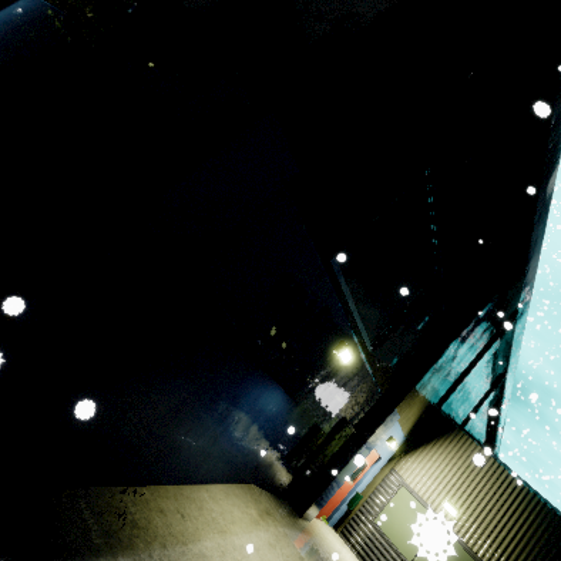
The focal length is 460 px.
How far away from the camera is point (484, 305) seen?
12937 mm

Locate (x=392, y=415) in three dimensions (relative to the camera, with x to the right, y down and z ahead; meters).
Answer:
(3.08, 3.52, 12.53)

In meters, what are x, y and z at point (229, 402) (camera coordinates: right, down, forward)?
(-0.76, 1.94, 7.94)

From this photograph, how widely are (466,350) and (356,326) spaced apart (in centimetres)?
738

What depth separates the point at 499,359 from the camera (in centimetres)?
1789

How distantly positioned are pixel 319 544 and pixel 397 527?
4.61m

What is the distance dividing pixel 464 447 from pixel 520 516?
2.27 metres

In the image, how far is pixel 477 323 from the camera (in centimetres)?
1344

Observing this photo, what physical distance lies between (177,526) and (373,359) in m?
5.41

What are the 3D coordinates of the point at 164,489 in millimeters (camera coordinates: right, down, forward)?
(-1774, 3252, 7996)

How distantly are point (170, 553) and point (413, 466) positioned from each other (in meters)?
10.6

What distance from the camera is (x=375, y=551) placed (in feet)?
48.3

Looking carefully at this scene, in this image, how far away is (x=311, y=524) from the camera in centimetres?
1256

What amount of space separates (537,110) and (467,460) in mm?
14164

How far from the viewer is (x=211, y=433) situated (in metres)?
8.11

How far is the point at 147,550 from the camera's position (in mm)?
6639

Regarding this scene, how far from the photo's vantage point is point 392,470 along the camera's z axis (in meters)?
15.6

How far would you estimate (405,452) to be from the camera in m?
15.6
